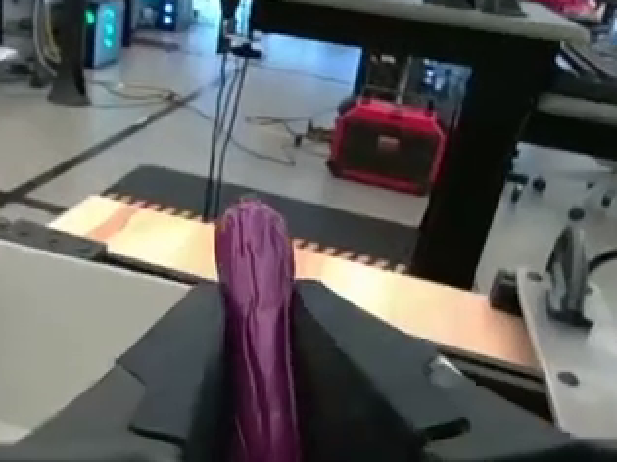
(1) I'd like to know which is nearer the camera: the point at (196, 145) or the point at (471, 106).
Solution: point at (471, 106)
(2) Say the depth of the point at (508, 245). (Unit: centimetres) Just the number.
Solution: 271
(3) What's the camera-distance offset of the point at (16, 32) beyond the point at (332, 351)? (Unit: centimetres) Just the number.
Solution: 382
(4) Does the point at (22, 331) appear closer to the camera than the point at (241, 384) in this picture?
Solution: No
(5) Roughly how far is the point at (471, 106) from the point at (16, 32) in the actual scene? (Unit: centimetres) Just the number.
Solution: 390
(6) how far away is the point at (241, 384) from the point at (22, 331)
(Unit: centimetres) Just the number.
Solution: 16
